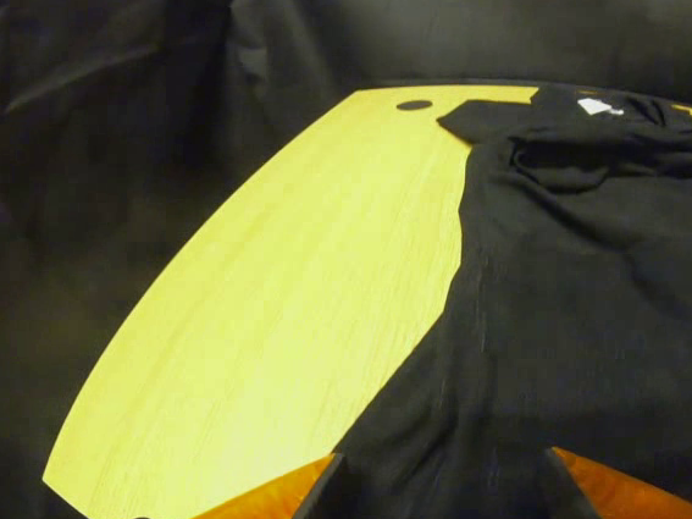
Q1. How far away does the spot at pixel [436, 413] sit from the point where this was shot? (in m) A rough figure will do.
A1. ~0.14 m

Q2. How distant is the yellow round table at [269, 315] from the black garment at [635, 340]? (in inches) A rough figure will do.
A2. ~8 in

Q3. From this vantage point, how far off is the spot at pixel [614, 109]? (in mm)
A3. ~370 mm

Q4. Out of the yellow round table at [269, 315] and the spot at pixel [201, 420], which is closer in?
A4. The spot at pixel [201, 420]

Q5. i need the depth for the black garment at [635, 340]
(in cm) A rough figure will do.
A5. ~14 cm

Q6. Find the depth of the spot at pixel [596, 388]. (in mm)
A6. ~130 mm

